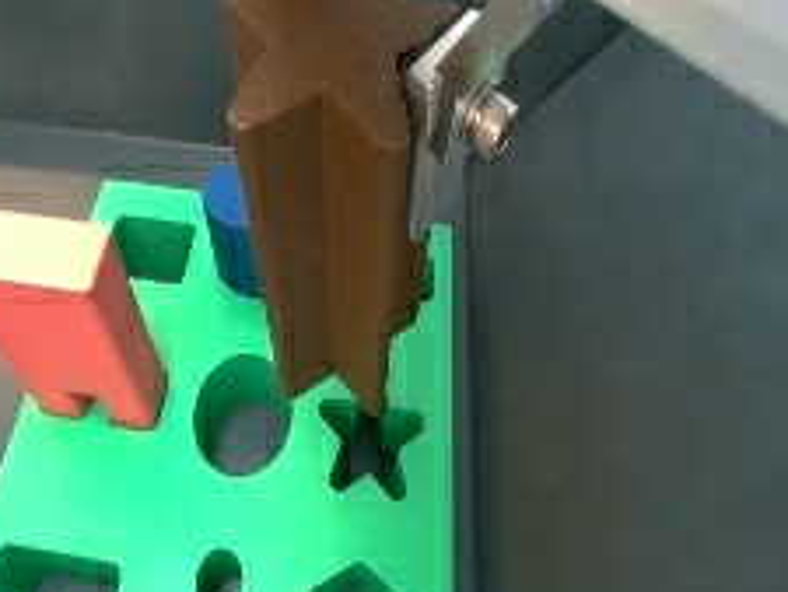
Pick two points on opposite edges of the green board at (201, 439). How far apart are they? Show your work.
Physical size: about 23.1 cm
Edge pixels: (12, 439), (453, 439)
Size in the image = 453 - 12 = 441 px
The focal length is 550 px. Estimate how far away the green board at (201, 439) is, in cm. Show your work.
Distance = focal length * physical size / size in the image = 550 * 23.1 / 441 = 28.8 cm
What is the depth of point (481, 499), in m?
0.316
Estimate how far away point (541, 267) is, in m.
0.341
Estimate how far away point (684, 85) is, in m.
0.307
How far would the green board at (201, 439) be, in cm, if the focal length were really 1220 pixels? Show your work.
Distance = focal length * physical size / size in the image = 1220 * 23.1 / 441 = 63.9 cm
